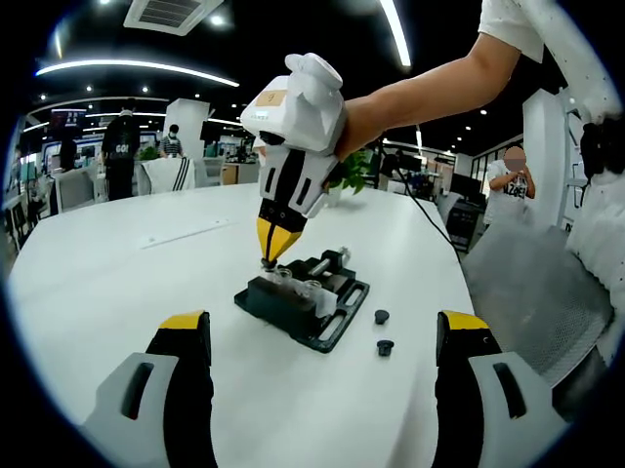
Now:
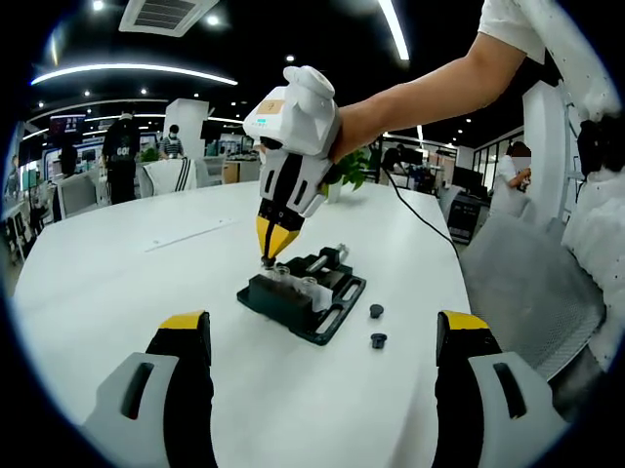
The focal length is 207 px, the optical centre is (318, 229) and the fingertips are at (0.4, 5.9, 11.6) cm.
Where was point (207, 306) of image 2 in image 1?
[206, 307]
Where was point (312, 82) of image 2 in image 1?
[318, 70]
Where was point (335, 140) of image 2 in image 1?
[341, 136]
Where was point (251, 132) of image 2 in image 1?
[250, 126]
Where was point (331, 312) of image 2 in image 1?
[334, 318]
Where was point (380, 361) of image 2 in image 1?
[385, 369]
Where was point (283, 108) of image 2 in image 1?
[286, 99]
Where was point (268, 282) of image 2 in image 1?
[268, 284]
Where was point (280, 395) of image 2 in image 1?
[281, 404]
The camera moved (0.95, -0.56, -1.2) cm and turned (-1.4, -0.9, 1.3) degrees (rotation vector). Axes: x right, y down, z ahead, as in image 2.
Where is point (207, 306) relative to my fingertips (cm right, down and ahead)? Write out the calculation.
In image 1: (206, 307)
Lens distortion: too large to triangulate
Depth by eye: about 24.7 cm
Right of the camera: about -15.7 cm
Down from the camera: about 11.0 cm
Offset = (right, down, depth) - fingertips = (-15.7, 11.0, 24.7) - (0.4, 5.9, 11.6) = (-16.1, 5.1, 13.1) cm
Between the fingers? no
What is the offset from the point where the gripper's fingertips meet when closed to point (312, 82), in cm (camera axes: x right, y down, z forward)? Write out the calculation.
In image 1: (318, 70)
Lens distortion: too large to triangulate
Depth by eye: about 12.4 cm
Right of the camera: about -0.5 cm
Down from the camera: about -10.8 cm
Offset = (right, down, depth) - fingertips = (-0.5, -10.8, 12.4) - (0.4, 5.9, 11.6) = (-0.9, -16.7, 0.8) cm
Between the fingers? no
